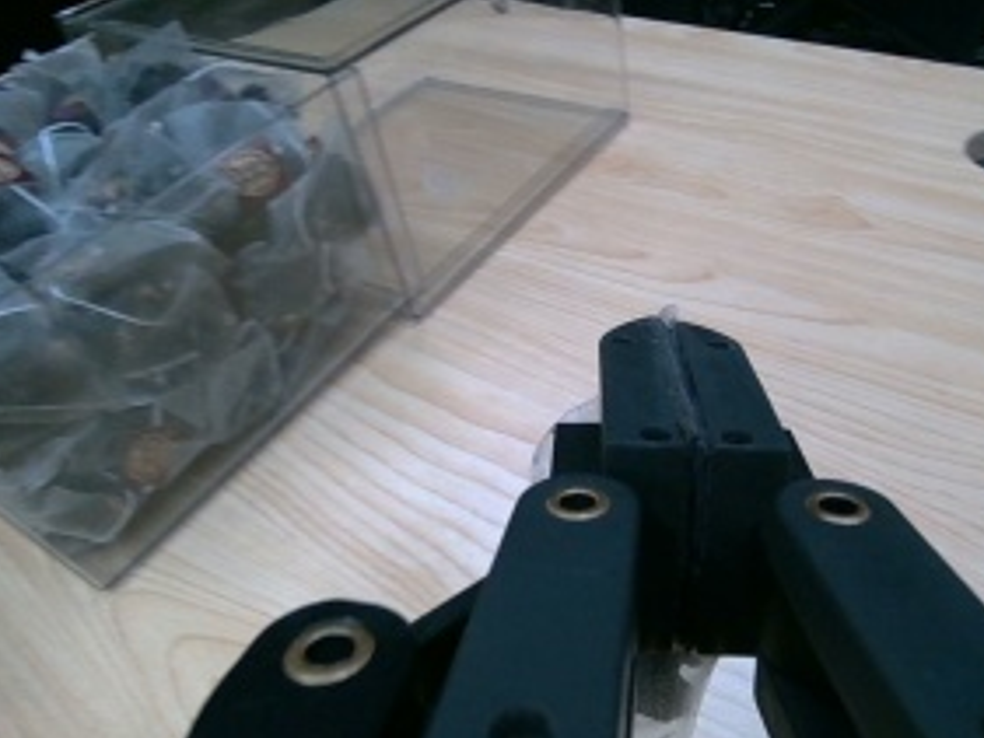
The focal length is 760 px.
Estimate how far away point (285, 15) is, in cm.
38.7
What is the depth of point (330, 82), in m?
0.246
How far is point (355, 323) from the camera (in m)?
0.294
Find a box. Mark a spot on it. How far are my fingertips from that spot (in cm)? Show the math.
Where the fingertips would meet: pixel (661, 404), depth ≈ 11.2 cm
Box: pixel (369, 89), depth ≈ 25.8 cm
Ahead = object depth − fingertip depth = 25.8 − 11.2 = 14.6 cm
Right of the fingertips ≈ -8.8 cm
Down from the fingertips ≈ -9.9 cm
Straight-line distance = √(ahead² + right² + down²) = √(14.6² + (-8.8)² + (-9.9)²) = 19.7 cm
